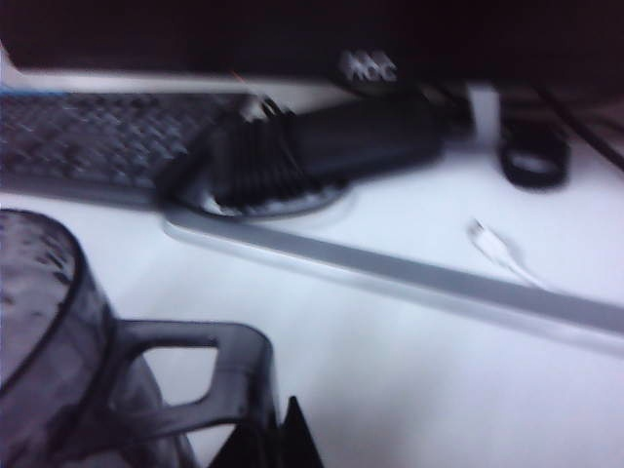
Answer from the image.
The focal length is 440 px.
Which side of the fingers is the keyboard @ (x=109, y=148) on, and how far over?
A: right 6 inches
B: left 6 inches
B
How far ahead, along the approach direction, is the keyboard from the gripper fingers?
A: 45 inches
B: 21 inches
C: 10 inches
C
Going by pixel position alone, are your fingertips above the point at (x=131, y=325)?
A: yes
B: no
B
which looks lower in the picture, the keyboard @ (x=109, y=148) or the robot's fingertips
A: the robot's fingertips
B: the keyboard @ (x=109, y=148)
A
